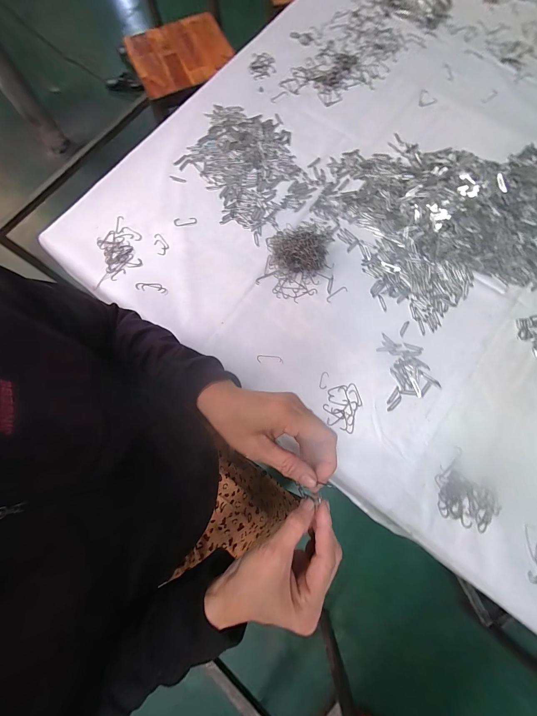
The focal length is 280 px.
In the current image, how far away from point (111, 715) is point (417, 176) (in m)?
0.84

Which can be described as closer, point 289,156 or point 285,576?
point 285,576

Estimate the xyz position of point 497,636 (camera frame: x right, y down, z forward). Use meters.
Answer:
(0.714, 0.869, 0.878)

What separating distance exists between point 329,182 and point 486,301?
1.212 ft

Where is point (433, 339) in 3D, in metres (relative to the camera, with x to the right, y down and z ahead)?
(0.281, -0.031, 0.478)

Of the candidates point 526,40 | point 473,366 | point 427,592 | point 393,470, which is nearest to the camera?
point 393,470

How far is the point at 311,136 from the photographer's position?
58.9 centimetres

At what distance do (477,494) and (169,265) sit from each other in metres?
0.62

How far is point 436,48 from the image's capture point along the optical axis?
655mm

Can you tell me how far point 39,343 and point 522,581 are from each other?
64.6 cm

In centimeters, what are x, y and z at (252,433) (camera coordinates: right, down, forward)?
(-1.3, 6.3, 23.3)

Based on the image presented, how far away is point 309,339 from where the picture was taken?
48.0 centimetres

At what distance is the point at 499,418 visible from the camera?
1.473 ft

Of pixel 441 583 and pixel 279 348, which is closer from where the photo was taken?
pixel 279 348

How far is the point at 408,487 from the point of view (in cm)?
41.9

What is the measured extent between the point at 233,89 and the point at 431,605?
69.40 inches

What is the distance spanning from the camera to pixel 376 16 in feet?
2.22

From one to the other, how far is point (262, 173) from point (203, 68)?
64.2 centimetres

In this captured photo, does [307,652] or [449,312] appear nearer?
[449,312]

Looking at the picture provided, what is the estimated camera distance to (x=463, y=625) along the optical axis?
1010 millimetres

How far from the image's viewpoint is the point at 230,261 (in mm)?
519

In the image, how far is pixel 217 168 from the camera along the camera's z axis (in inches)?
22.34

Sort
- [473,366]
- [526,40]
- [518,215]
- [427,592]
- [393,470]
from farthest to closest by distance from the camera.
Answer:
[427,592] → [526,40] → [518,215] → [473,366] → [393,470]
